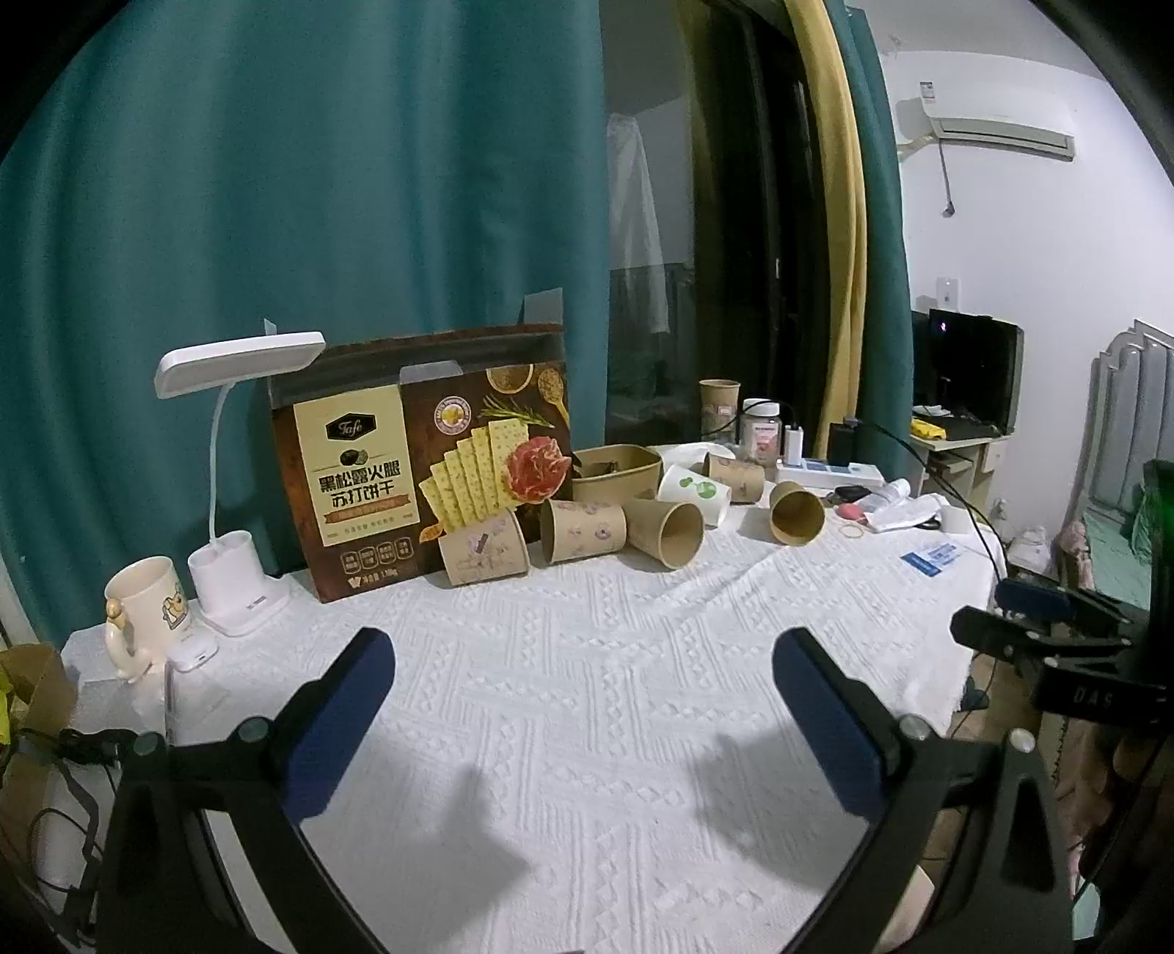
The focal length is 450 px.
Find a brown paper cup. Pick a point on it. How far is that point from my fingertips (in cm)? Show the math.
Where the fingertips would meet: pixel (581, 617), depth ≈ 13.1 cm
Brown paper cup: pixel (674, 538), depth ≈ 51.0 cm
Ahead = object depth − fingertip depth = 51.0 − 13.1 = 37.9 cm
Right of the fingertips ≈ 10.7 cm
Down from the fingertips ≈ 0.9 cm
Distance = √(ahead² + right² + down²) = √(37.9² + 10.7² + 0.9²) = 39.4 cm
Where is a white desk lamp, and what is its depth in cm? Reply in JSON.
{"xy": [238, 597], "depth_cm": 38.1}
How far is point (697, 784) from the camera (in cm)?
23.9
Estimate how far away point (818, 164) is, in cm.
85.9
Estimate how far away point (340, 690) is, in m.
0.082
